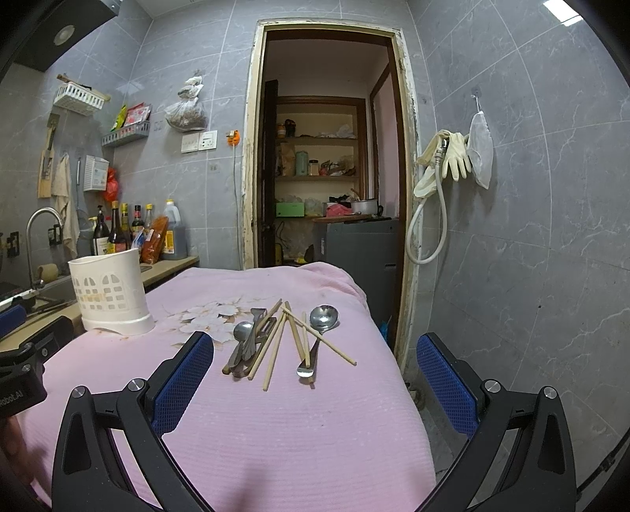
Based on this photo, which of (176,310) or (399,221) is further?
(399,221)

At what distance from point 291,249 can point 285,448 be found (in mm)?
2188

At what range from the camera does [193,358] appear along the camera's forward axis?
8.6 cm

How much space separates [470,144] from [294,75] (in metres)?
1.95

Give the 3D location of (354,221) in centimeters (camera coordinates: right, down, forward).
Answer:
(24.2, -24.1, 137.0)

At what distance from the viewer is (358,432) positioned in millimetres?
163

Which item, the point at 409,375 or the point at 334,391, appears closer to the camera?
the point at 334,391

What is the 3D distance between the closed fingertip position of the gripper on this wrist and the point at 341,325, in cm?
23.1

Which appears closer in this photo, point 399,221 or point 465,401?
point 465,401

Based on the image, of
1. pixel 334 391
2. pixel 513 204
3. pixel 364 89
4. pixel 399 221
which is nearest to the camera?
pixel 334 391

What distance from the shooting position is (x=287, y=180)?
7.179ft

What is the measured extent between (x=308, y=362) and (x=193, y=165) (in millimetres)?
975

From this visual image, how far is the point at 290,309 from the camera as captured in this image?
0.42m

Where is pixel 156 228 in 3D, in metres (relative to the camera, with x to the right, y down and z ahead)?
(-0.635, -0.141, 0.830)

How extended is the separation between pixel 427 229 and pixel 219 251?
900 millimetres

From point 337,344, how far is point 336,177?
6.861 feet

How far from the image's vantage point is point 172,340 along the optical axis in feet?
0.95

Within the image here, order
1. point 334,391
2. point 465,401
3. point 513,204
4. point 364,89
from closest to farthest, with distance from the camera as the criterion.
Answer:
point 465,401 → point 334,391 → point 513,204 → point 364,89

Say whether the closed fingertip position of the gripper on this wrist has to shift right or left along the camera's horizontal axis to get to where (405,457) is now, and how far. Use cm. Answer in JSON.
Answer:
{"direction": "right", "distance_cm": 7.0}

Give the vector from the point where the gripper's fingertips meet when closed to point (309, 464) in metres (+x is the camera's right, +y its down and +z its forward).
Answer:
(-0.003, 0.112, 0.004)

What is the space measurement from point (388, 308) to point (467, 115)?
3.786ft

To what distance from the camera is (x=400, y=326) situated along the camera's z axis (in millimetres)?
1109

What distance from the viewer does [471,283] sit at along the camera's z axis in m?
0.73

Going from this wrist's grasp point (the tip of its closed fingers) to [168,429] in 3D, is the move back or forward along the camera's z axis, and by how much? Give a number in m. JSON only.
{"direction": "back", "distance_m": 0.071}

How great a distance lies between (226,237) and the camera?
3.157 feet

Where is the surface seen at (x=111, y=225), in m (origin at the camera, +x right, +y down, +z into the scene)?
(-0.912, -0.170, 0.807)

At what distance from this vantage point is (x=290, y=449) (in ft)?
0.48
